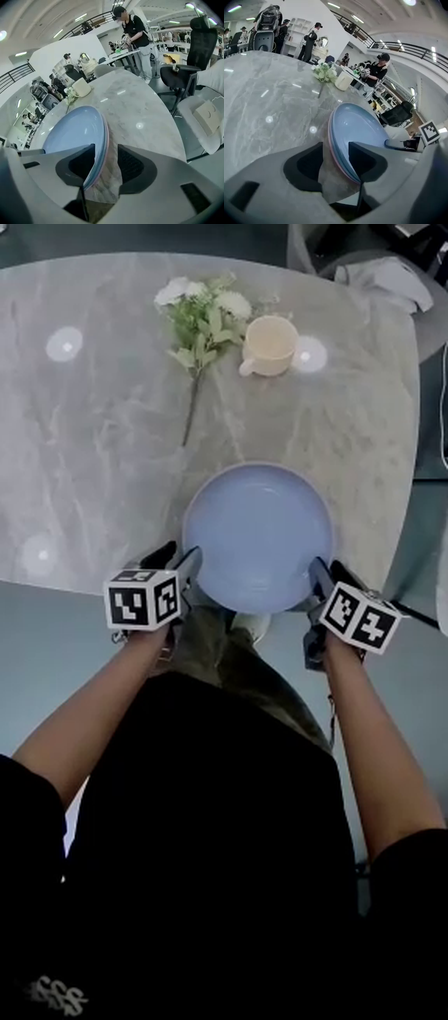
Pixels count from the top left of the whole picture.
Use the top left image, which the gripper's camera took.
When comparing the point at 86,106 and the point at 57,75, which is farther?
the point at 57,75

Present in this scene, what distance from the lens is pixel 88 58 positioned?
8.369ft

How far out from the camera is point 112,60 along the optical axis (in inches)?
33.07

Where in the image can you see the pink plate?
(106, 131)

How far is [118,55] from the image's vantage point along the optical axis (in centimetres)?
93.1

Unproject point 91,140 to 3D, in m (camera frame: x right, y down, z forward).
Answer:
(-0.044, 0.063, 0.132)

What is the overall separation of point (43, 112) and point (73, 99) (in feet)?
13.669

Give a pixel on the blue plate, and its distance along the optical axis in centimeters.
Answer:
(73, 131), 16.0 centimeters

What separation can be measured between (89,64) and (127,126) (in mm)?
3561

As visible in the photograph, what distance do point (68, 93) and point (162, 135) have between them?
55.0cm

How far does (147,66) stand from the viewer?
114.9 cm

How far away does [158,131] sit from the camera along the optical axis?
0.113m

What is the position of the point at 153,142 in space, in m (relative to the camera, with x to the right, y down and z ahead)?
(0.077, 0.054, 0.105)

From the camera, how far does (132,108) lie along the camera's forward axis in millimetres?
174

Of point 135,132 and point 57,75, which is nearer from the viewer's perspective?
point 135,132

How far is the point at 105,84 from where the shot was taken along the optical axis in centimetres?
34.8

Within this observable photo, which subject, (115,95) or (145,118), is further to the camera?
(115,95)

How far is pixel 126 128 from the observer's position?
14.5 cm

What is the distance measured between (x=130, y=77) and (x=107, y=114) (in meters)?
0.216
